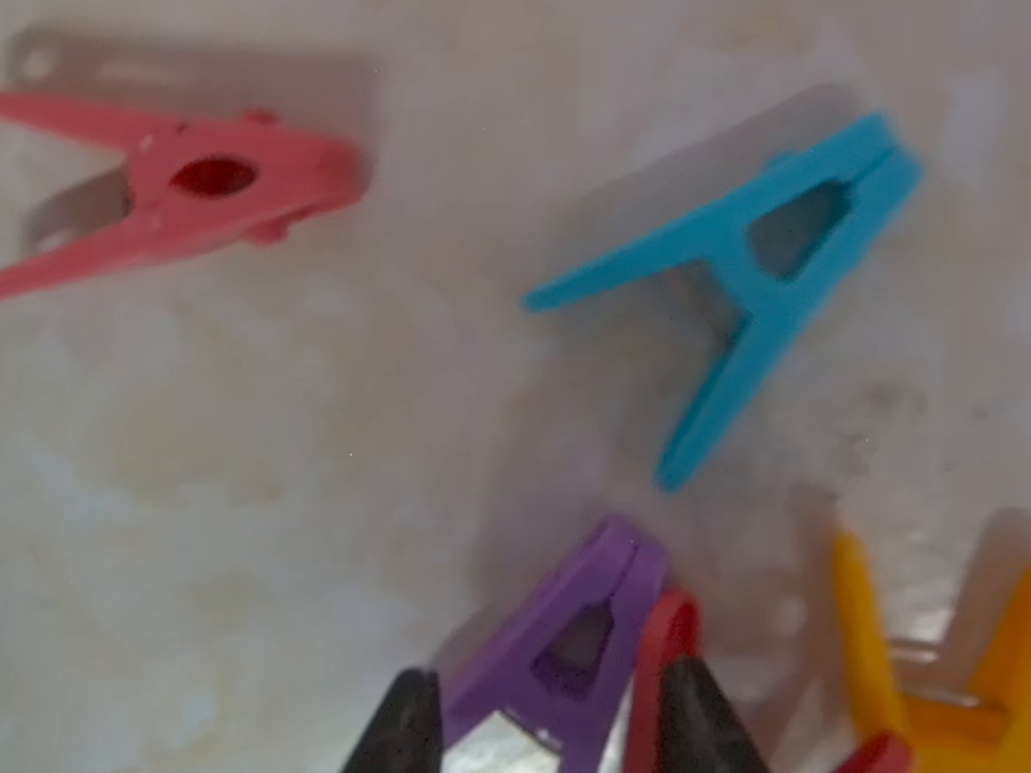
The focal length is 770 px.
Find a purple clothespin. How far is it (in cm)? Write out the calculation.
Position in the image: (558, 701)
Opposite edges: (455, 670), (612, 725)
Size in pixels = √((612 − 455)² + (725 − 670)²) = 166 px
True size ≈ 2.4 cm
Distance = focal length × true size ÷ size in pixels = 770 × 2.4 ÷ 166 = 11.1 cm
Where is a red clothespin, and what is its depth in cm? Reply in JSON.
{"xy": [224, 177], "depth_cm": 10.8}
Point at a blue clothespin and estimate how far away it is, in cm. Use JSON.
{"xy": [855, 163], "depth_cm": 9.6}
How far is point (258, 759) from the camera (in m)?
0.121
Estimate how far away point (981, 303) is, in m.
0.101
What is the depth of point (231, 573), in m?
0.119
